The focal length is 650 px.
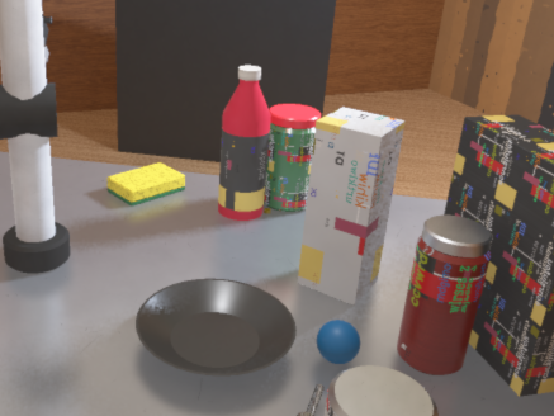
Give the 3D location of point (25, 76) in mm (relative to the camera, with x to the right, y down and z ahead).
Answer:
(-267, -140, 661)

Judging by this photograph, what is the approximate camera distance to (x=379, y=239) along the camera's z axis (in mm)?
765

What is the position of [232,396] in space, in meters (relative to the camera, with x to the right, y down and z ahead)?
(-0.042, 0.173, 0.601)

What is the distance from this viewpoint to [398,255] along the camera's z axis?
0.87 m

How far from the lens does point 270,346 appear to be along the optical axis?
0.66m

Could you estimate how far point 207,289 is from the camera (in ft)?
2.37

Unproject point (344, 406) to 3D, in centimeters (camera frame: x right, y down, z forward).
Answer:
(4.4, 13.3, 44.8)

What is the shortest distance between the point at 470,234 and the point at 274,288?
0.25 m

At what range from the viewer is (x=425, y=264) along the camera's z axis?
0.62 metres

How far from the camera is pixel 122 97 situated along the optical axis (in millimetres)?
2752

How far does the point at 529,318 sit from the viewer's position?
62.5 centimetres

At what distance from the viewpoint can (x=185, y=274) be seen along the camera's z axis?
77.9cm

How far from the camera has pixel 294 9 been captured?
2.54m
